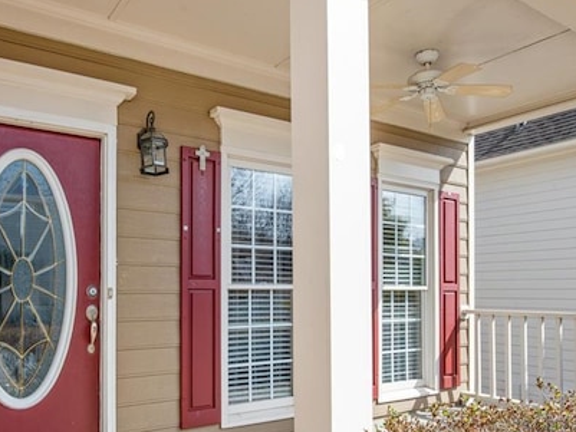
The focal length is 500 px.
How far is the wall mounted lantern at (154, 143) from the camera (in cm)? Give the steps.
Edges: (152, 110), (153, 176)
Real size ≈ 40.6 cm
Apparent size = √((153 − 152)² + (176 − 110)²) = 66 px
Distance from the camera = focal length × real size / apparent size = 500 × 40.6 / 66 = 307.6 cm
